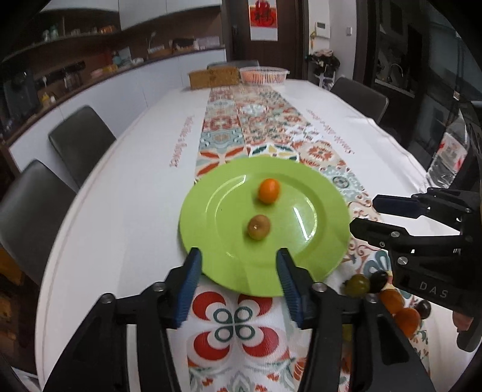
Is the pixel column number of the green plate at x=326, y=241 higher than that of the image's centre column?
Yes.

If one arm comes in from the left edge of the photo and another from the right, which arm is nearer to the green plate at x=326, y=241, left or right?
Right.

